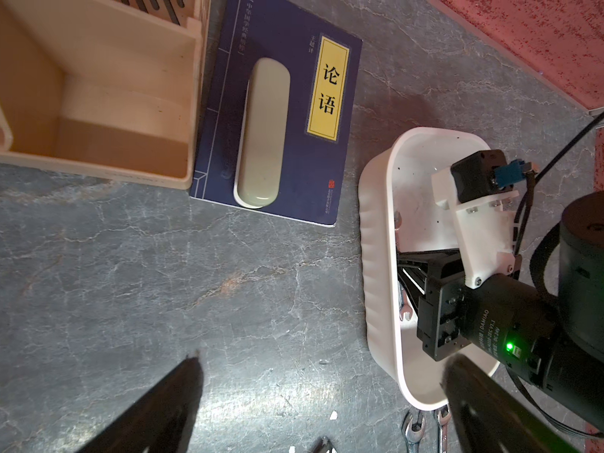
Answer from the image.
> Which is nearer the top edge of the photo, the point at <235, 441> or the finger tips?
The finger tips.
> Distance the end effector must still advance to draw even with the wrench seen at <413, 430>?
11 cm.
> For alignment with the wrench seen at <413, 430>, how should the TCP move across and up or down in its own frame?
11 cm to the right, 26 cm down.
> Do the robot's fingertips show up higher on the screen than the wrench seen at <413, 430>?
Yes.
